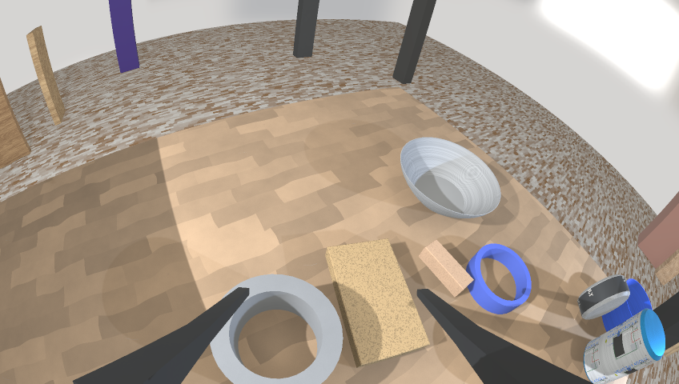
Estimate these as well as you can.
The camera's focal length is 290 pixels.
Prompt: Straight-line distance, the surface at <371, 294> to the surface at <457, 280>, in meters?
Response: 0.104

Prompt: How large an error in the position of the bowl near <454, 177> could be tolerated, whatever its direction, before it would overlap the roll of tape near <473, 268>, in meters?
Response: 0.038

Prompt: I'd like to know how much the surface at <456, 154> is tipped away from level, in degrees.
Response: 56

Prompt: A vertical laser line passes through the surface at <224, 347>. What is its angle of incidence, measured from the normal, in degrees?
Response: 0

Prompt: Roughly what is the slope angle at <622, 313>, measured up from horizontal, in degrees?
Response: 90

